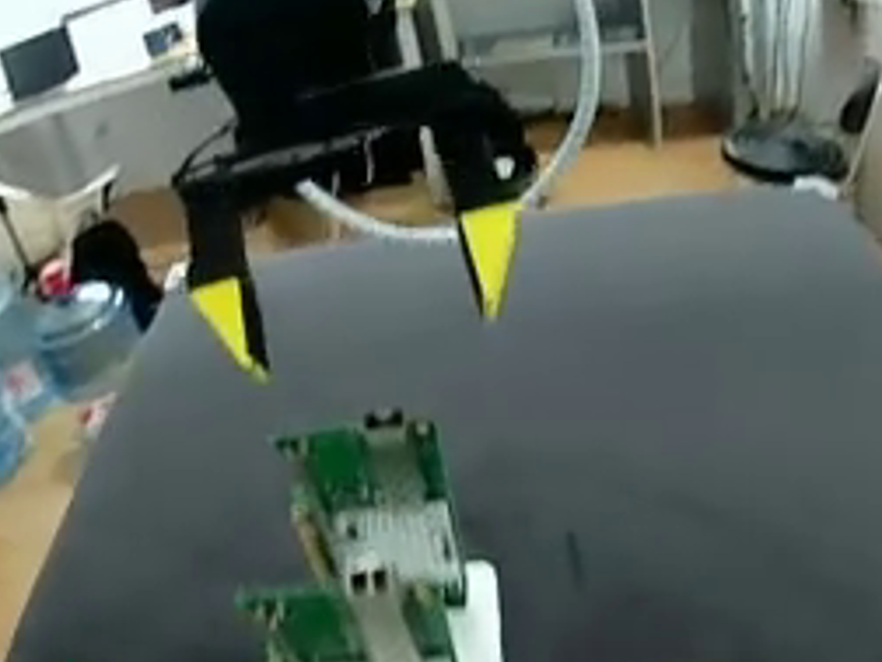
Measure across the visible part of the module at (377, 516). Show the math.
Real size: about 6.7 cm
Edges: (299, 532), (450, 502)
Size in pixels = sqrt((450 - 299)^2 + (532 - 502)^2) = 154 px
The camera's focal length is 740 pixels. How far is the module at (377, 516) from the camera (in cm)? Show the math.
Distance from the camera = focal length * real size / size in pixels = 740 * 6.7 / 154 = 32.2 cm
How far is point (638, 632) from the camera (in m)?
0.341
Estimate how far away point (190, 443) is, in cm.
54.2
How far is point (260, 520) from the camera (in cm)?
46.6
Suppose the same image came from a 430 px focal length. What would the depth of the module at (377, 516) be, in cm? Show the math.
Distance from the camera = focal length * real size / size in pixels = 430 * 6.7 / 154 = 18.7 cm
